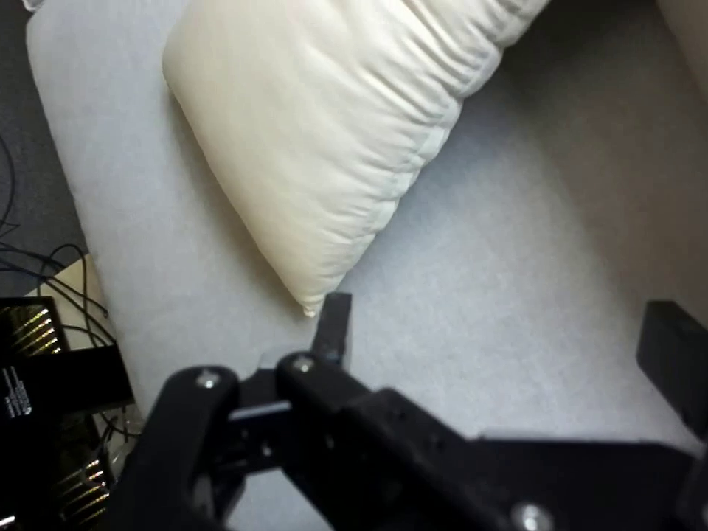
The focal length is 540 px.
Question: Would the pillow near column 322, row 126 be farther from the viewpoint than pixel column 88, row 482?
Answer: No

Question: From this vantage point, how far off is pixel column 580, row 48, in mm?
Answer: The depth is 423 millimeters.

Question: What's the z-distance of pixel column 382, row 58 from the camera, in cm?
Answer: I'd say 33 centimeters.

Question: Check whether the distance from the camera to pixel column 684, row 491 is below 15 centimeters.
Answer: Yes

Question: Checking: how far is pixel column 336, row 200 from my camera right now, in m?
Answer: Depth: 0.40 meters.

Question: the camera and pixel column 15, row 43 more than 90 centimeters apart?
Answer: Yes

